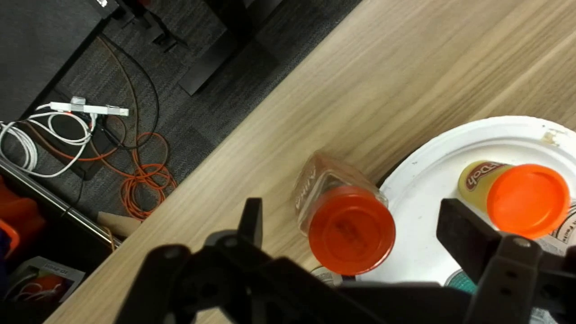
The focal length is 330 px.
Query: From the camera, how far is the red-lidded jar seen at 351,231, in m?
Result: 0.160 meters
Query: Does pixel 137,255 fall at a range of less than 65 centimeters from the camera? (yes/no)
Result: yes
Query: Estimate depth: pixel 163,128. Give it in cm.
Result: 131.8 centimeters
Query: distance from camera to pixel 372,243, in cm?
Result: 16.2 centimeters
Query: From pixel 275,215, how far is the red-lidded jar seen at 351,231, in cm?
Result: 12.0 centimeters
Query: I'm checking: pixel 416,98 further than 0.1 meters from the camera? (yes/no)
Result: yes
